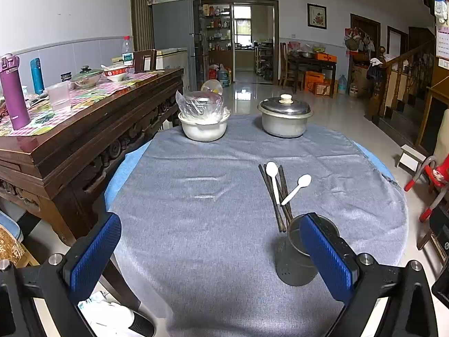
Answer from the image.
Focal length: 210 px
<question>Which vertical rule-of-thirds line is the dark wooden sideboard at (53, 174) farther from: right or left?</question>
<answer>Right.</answer>
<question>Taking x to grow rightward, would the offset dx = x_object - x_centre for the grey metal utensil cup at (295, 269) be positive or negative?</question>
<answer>Positive.</answer>
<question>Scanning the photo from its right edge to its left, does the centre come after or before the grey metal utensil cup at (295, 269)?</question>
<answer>After.</answer>
